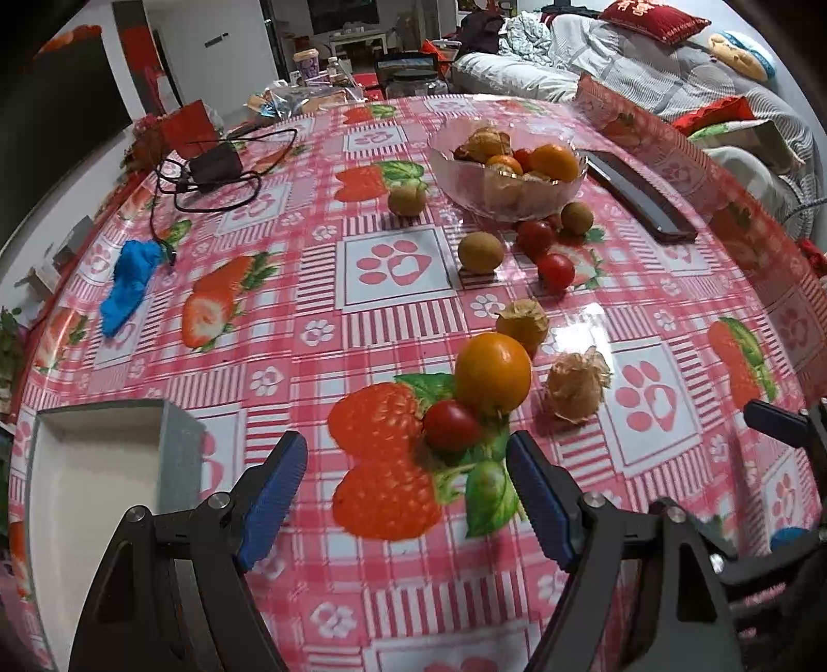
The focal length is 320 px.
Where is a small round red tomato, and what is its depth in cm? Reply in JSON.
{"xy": [452, 428], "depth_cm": 12.4}
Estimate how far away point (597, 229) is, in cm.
20.6
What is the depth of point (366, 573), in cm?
10.9
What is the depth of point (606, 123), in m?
0.329
